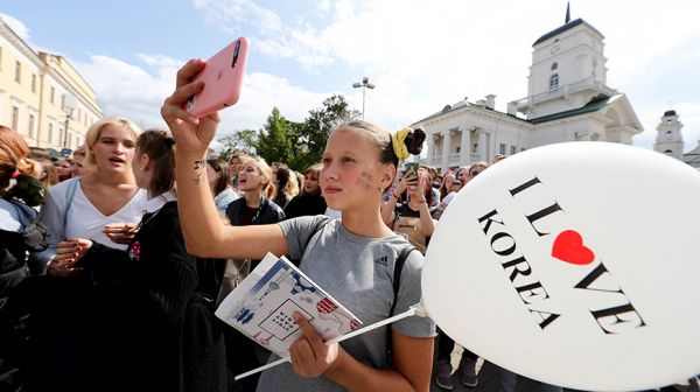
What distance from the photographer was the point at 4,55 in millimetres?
25953

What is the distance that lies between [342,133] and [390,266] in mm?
555

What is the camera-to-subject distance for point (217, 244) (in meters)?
1.12

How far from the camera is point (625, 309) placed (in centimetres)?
73

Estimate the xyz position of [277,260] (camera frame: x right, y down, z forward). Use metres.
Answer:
(-0.20, 0.18, 0.90)

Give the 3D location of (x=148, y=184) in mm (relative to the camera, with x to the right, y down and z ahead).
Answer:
(-1130, -62, 1861)

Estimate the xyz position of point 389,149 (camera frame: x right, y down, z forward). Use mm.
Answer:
(166, -195, 1405)

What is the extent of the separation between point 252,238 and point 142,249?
59cm

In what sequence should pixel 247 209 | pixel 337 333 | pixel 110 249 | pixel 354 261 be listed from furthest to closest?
pixel 247 209 → pixel 110 249 → pixel 354 261 → pixel 337 333

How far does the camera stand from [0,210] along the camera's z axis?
1640 millimetres

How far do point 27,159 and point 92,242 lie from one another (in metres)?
0.94

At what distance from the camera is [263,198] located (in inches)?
162

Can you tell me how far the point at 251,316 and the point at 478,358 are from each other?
3639mm

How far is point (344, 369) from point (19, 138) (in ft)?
7.56

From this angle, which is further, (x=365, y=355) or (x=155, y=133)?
(x=155, y=133)

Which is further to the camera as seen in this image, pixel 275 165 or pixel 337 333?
pixel 275 165

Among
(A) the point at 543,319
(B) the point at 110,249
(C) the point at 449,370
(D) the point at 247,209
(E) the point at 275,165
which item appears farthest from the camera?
(E) the point at 275,165

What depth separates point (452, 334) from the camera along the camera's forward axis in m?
0.97

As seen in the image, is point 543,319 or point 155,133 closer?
point 543,319

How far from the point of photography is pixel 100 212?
1979 millimetres

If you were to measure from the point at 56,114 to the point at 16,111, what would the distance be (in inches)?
326

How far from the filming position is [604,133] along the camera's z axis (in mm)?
37375

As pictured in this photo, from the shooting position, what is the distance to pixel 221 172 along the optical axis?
12.2 ft
